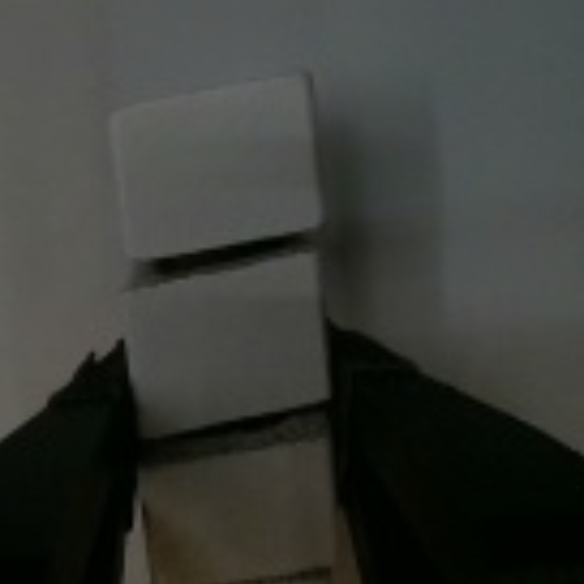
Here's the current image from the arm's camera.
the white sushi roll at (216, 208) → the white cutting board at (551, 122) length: 7.5cm.
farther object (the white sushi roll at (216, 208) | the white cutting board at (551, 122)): The white cutting board.
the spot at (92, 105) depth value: 16.4cm.
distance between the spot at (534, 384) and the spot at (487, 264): 2.1cm.
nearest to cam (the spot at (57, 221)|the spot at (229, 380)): The spot at (229, 380).
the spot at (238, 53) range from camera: 15.5cm.
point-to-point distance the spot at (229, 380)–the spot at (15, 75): 10.1cm.
